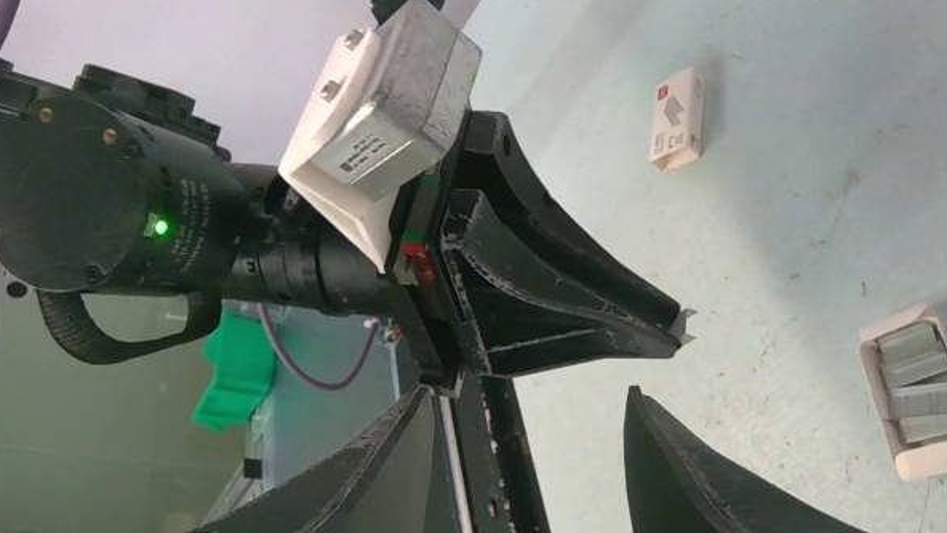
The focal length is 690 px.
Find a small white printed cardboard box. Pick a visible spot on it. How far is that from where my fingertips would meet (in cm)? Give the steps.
Where the fingertips would meet: at (526, 406), depth ≈ 14.9 cm
Small white printed cardboard box: at (675, 124), depth ≈ 41.1 cm
Ahead = object depth − fingertip depth = 41.1 − 14.9 = 26.2 cm
Right of the fingertips ≈ 8.6 cm
Down from the fingertips ≈ -13.9 cm
Straight-line distance = √(ahead² + right² + down²) = √(26.2² + 8.6² + (-13.9)²) = 30.9 cm
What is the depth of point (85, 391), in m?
1.516
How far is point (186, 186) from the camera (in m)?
0.209
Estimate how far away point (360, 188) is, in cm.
19.3
